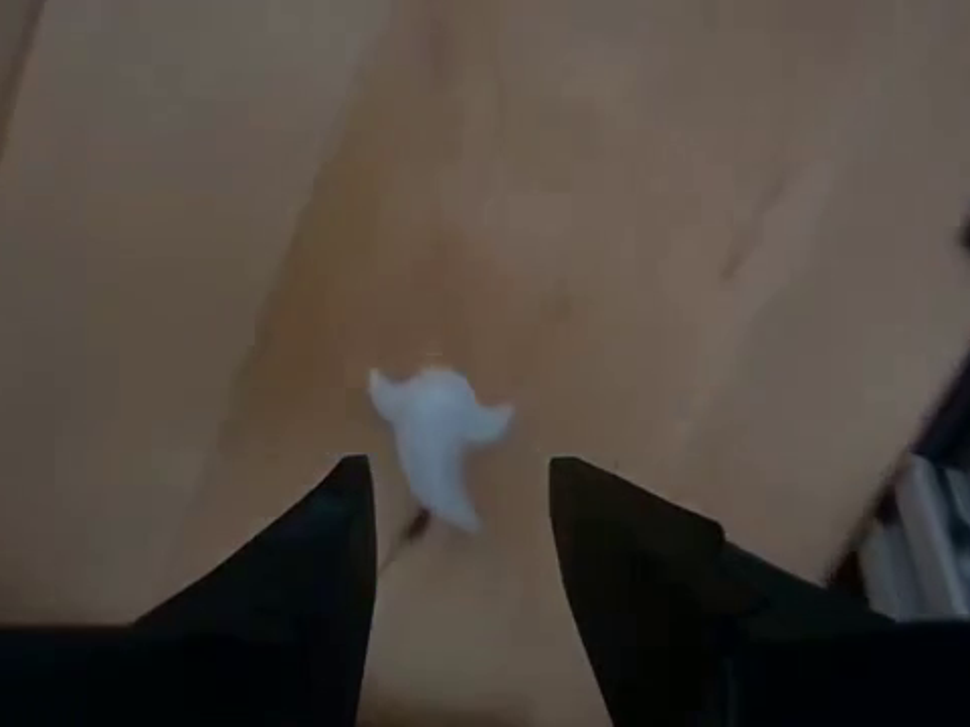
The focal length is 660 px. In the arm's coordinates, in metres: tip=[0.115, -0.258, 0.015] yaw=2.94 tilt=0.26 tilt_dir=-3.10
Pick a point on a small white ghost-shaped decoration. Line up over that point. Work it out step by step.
Small white ghost-shaped decoration: at (437, 437)
Spot straight below the gripper: (438, 436)
Gap right in the picture: about -0.001 m
Gap up in the picture: about 0.000 m
Picture right, in the arm's axes = (cos(yaw), sin(yaw)) = (cos(2.94), sin(2.94)) = (-0.980, 0.200)
Picture up, in the arm's axes = (-sin(yaw), cos(yaw)) = (-0.200, -0.980)
Move = gap right * picture right + gap up * picture up = -0.001 * (-0.980, 0.200) + 0.000 * (-0.200, -0.980) = (0.001, 0.000) m
Target = tip + move = (0.115, -0.258) + (0.001, 0.000) = (0.116, -0.258) m
Distance to move = sqrt(0.001^2 + 0.000^2) = 0.001 m
Lined up to begin with (within 0.02 m)? 0.001 < 0.02, so yes
